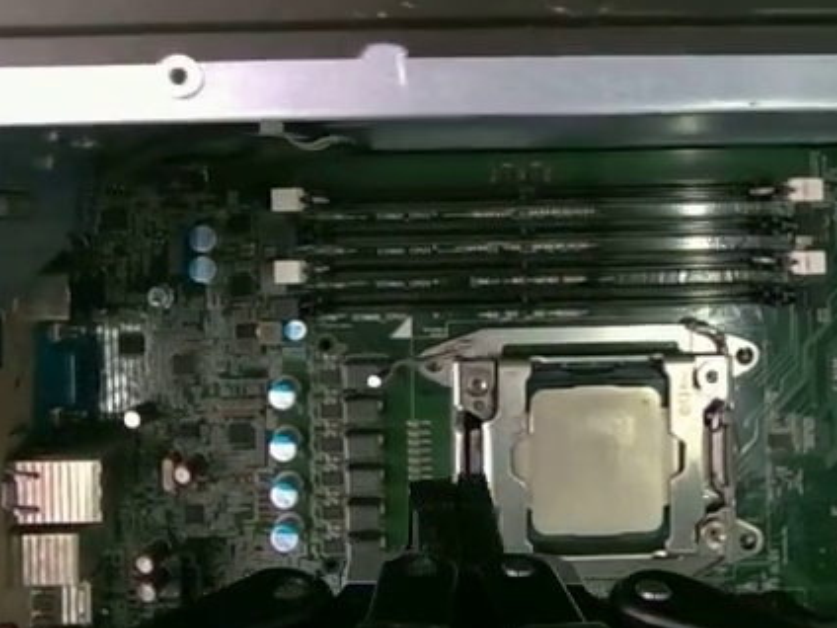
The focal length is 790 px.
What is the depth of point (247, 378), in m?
0.235
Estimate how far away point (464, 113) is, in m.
0.088
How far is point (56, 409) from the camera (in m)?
0.227
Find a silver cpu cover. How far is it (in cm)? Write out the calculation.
Location: (595, 425)
Edge pixels: (454, 457), (732, 448)
Size in the image = √((732 − 454)² + (457 − 448)²) = 278 px
Real size ≈ 8.2 cm
Distance from the camera = focal length × real size / size in the image = 790 × 8.2 / 278 = 23.3 cm
